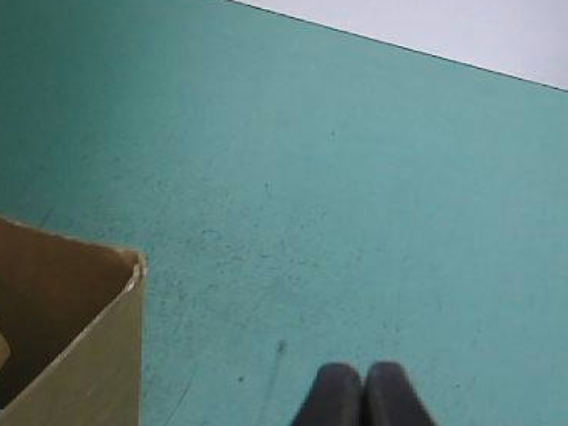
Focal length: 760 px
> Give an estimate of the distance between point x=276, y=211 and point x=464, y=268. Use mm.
161 millimeters.
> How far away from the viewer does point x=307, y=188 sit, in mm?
635 millimeters.
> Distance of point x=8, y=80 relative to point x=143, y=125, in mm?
113 millimeters.
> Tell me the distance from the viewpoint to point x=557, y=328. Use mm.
593 millimeters.
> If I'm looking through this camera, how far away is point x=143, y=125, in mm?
644 millimeters.
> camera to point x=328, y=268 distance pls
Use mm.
592 millimeters.
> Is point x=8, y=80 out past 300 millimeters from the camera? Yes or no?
Yes.
